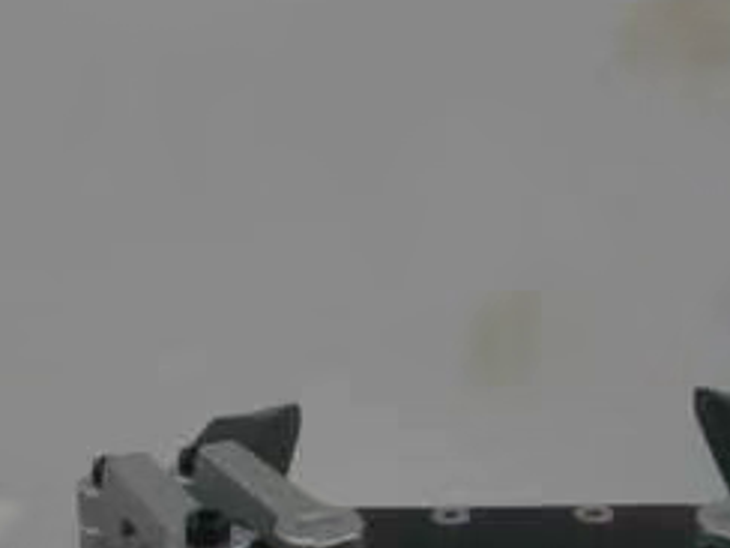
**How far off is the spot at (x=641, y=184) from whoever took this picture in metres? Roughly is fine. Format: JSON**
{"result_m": 0.63}

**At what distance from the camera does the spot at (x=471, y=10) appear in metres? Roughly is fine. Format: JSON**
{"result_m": 0.62}

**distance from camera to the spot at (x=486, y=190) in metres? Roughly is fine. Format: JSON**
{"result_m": 0.63}

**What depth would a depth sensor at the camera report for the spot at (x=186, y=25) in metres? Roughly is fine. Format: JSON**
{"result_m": 0.63}

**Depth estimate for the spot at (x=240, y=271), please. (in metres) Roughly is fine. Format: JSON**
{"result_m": 0.65}

